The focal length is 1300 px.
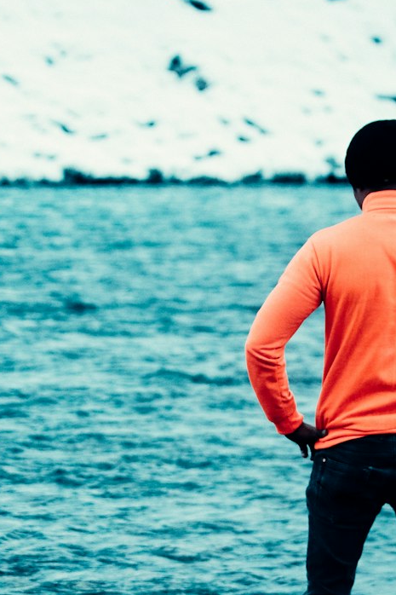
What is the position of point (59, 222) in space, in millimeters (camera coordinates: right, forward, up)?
(-2853, 27038, 1538)

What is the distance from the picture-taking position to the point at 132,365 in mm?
13185

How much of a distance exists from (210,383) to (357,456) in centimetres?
819

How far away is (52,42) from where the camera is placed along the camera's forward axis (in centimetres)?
4988

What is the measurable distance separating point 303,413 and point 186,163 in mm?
30507

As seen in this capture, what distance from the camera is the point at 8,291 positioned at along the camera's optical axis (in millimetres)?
17724

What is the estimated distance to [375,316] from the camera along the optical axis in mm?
4305

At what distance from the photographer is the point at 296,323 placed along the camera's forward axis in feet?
13.9

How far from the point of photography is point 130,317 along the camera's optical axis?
1620 centimetres

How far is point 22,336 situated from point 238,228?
41.0 ft

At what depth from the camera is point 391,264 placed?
4.28 m

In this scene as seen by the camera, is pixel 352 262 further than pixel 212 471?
No

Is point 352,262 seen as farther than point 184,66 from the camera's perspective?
No

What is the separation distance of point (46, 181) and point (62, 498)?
30804 mm

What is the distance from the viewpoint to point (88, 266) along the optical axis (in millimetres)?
20664

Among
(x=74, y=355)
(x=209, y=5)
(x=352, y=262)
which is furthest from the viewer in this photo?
(x=209, y=5)

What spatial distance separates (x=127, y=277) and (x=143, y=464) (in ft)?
33.9

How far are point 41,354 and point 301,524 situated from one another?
5.98m

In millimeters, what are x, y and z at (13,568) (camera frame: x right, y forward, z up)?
(-976, 6796, -1425)

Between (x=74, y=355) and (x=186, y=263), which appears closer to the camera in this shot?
(x=74, y=355)

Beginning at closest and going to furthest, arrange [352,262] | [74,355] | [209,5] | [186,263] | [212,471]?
[352,262] < [212,471] < [74,355] < [186,263] < [209,5]

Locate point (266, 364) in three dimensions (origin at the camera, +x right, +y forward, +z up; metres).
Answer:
(0.23, 4.31, -0.22)

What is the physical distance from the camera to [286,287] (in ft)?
14.0
